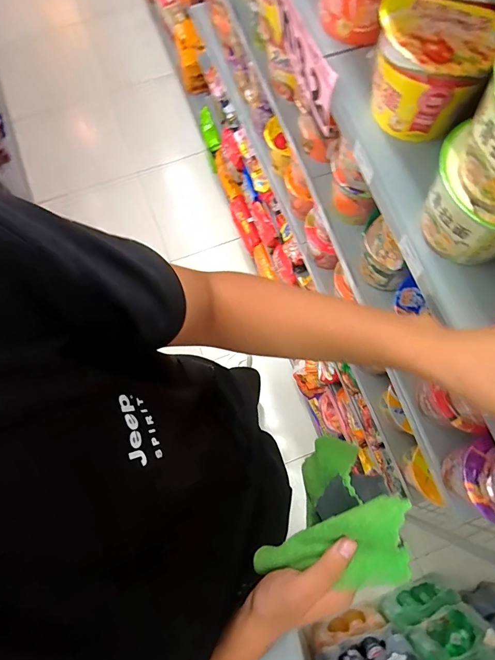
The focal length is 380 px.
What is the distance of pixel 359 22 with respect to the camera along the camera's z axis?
21.06 inches

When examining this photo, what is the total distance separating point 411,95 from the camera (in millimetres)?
453

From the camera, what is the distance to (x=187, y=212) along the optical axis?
212.9cm

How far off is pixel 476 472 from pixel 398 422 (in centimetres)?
27.2

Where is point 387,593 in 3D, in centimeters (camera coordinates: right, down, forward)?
(52.0, 98.0, 129.5)

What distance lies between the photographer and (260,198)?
1.280 metres

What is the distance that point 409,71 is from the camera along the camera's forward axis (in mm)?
433

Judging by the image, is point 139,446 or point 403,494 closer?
point 139,446

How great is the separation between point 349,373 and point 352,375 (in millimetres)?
17

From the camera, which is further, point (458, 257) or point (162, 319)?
point (458, 257)

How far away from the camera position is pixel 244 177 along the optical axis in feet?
4.566

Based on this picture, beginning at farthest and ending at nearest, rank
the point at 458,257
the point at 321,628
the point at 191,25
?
the point at 191,25 > the point at 321,628 > the point at 458,257

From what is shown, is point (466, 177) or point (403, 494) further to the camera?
point (403, 494)

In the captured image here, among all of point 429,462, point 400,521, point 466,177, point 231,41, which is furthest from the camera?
point 231,41

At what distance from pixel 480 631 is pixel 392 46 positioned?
1375 mm

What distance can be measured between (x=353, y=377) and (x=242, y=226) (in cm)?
81.8

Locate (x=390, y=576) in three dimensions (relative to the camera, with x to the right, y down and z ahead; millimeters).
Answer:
(116, 202, 286)

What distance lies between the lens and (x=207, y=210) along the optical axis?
6.948 feet

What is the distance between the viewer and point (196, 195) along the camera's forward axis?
207.8cm

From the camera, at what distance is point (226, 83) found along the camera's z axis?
4.342 feet

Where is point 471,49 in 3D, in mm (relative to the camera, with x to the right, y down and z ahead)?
(241, -298, 419)

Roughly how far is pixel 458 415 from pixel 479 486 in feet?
0.344

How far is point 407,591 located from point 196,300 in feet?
4.791
